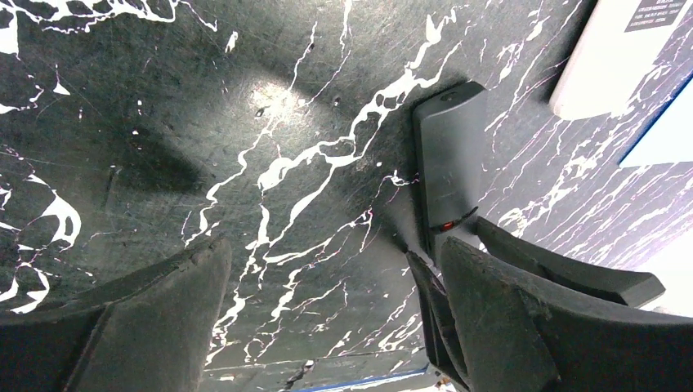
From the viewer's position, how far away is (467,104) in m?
0.167

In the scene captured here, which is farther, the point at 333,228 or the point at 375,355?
the point at 375,355

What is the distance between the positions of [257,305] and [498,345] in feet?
0.574

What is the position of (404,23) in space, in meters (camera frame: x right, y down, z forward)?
(0.027, -0.072, 0.144)

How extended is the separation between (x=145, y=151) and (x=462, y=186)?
172mm

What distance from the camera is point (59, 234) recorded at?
0.146 meters

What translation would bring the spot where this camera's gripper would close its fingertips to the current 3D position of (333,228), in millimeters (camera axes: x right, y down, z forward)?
(-2, 0, 65)

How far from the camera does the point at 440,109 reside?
0.544 ft

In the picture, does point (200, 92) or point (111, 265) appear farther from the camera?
point (111, 265)

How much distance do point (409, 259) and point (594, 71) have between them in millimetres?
157

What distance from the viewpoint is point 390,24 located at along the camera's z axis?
0.142 metres

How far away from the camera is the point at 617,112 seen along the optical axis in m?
0.254

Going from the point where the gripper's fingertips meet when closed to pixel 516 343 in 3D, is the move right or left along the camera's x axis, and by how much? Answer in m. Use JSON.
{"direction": "right", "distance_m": 0.046}

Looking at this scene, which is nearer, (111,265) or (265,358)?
(111,265)

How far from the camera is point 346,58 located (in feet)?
0.474

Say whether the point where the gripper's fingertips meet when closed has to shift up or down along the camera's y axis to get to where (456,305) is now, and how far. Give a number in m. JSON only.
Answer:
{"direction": "down", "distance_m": 0.022}

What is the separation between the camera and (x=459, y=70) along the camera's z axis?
172 mm

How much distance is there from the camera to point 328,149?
0.173 metres

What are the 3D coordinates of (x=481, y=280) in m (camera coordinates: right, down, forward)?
(0.043, 0.025, 0.108)

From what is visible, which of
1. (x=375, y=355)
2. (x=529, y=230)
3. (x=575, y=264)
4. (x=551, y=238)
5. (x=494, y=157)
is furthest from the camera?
(x=375, y=355)

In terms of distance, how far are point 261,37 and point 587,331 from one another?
0.415ft

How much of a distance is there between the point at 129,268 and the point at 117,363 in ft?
0.364

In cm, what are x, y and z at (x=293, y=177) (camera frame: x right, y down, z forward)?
(-2.3, -1.1, 17.5)

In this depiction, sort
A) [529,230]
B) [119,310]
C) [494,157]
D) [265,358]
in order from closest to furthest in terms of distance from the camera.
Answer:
[119,310] → [494,157] → [265,358] → [529,230]

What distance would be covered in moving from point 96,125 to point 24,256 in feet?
0.236

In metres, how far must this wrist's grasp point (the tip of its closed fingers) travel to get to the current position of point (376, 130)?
0.062

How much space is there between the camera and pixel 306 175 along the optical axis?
0.178 metres
